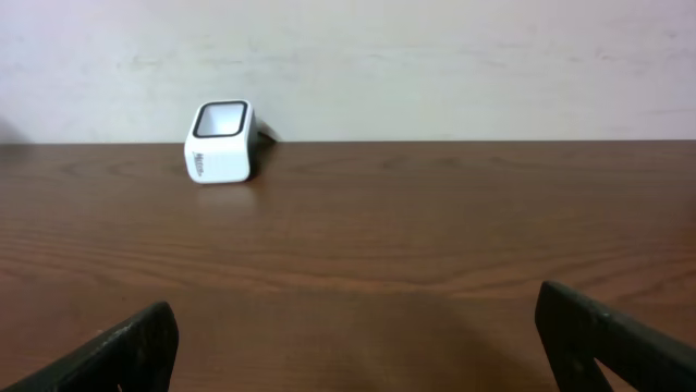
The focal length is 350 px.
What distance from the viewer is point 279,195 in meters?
0.474

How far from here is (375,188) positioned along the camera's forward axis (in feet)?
1.577

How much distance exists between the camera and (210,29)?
54.4 cm

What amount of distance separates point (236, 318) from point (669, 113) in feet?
2.253

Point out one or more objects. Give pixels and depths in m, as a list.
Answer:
- plain pale wall [436, 54]: 0.534 m

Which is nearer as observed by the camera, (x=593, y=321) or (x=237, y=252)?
(x=593, y=321)

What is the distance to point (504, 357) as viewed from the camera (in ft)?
0.862

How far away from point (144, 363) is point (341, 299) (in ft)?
0.816

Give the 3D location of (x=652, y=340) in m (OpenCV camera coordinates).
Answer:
(0.053, 0.025, 0.062)

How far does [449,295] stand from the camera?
0.316m

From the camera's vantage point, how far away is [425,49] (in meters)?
0.531

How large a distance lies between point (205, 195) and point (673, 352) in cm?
48.9

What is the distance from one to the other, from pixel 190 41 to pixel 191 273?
0.395 metres

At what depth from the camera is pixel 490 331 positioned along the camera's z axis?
28.2 cm

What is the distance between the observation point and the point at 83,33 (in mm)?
564

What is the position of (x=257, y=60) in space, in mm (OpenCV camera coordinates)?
(-145, -217, 561)

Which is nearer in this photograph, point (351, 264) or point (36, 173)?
point (351, 264)

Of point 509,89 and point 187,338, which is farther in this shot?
point 509,89
